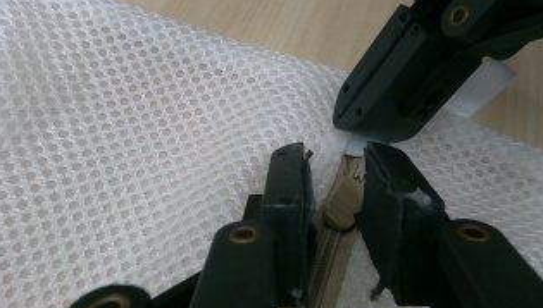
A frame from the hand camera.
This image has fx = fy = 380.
Camera distance of the spot at <33, 98>? [cm]
The spot at <33, 98> is at a depth of 12.7 centimeters.

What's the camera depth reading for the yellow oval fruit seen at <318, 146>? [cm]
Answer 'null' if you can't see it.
null

What's the camera's distance to the zipper slider seen at <345, 203>? [cm]
Answer 'null' if you can't see it.
The camera sees the zipper slider seen at <345, 203> at a depth of 10.7 centimeters.

